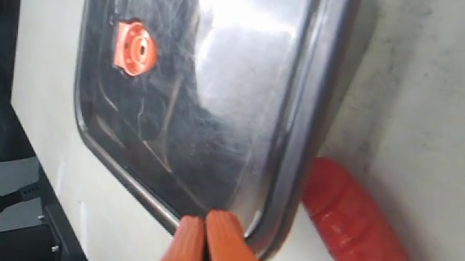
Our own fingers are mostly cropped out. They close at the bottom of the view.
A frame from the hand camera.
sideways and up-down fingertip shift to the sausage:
right 3 inches; down 1 inch
